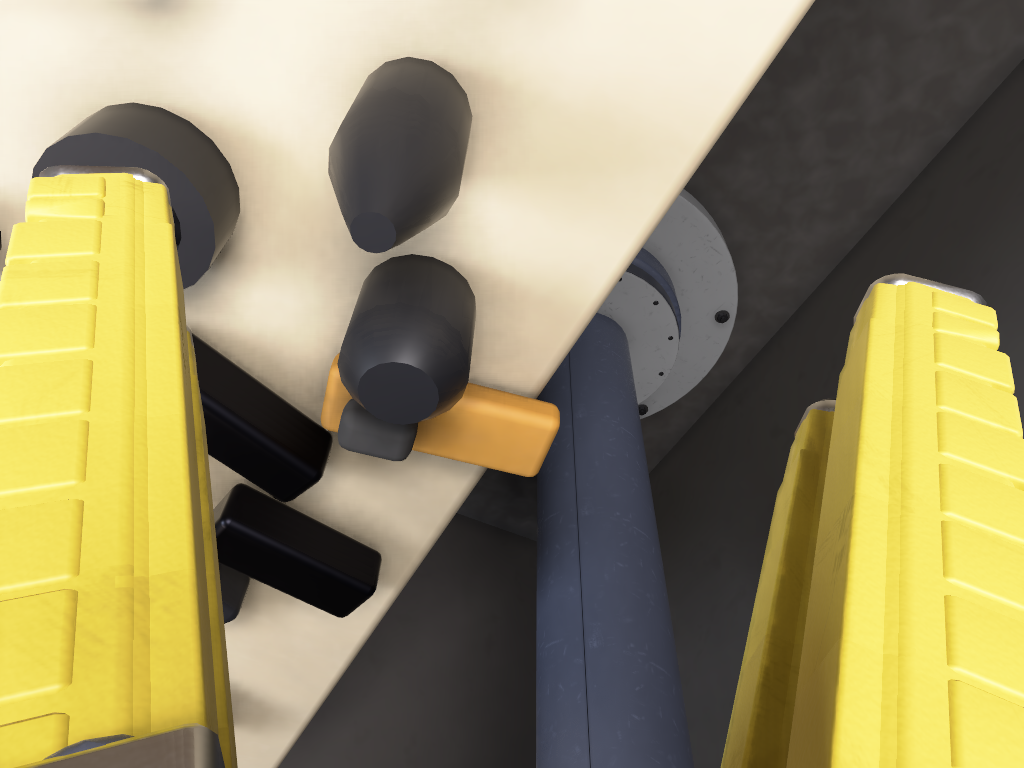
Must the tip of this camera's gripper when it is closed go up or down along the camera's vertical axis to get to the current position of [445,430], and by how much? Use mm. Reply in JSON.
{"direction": "down", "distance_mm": 44}

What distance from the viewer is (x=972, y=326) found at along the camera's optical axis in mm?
122

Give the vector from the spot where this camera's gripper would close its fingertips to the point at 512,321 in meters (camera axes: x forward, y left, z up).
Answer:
(0.345, 0.000, 0.028)

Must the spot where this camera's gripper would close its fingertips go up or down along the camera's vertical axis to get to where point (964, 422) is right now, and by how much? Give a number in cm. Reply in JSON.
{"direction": "down", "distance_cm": 1.7}

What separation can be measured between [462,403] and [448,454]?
0.156 ft

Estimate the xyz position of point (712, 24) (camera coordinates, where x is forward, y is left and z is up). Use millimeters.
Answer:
(376, -100, 179)

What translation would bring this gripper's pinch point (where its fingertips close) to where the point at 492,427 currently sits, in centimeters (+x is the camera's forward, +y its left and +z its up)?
(36.9, 1.4, -4.2)

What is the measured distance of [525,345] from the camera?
1.651 ft

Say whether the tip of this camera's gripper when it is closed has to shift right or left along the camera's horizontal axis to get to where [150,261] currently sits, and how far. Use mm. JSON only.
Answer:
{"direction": "left", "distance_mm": 52}

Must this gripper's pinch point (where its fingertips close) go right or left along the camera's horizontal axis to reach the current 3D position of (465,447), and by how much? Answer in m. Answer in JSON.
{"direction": "left", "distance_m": 0.033}

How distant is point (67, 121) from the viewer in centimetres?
41.6

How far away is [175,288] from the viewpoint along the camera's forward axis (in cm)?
10.3

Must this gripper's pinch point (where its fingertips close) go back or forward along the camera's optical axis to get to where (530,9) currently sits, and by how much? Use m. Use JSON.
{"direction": "forward", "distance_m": 0.227}

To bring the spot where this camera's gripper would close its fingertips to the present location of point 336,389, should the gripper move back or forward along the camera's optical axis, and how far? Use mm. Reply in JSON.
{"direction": "forward", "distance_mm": 352}

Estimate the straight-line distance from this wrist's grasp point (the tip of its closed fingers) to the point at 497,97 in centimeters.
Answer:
29.1

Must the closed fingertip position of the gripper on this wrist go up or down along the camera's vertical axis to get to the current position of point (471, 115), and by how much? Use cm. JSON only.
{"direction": "up", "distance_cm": 13.2}

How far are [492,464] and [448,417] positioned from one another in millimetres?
53

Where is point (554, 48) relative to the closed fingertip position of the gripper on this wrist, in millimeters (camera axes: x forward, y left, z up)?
(239, -21, 159)

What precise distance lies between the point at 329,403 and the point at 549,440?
5.96 inches

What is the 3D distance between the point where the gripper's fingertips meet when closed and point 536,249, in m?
0.32
